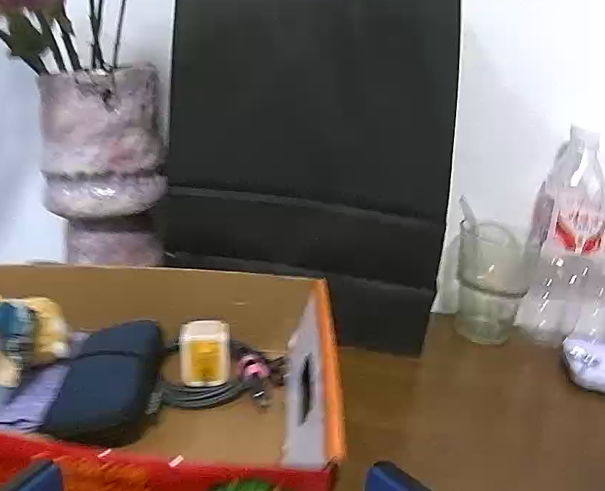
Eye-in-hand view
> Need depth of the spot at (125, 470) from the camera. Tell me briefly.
8.9 in.
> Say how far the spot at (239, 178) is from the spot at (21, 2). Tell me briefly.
approx 9.7 in
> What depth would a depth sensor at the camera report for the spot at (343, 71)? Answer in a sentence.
Its depth is about 17.1 in.
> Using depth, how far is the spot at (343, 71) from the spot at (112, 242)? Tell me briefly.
~11.0 in
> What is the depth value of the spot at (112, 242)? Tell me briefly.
About 20.7 in.
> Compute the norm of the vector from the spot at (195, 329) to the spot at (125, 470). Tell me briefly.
Close to 7.1 in.
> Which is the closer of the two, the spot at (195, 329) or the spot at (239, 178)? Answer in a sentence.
Pretty sure it's the spot at (195, 329).
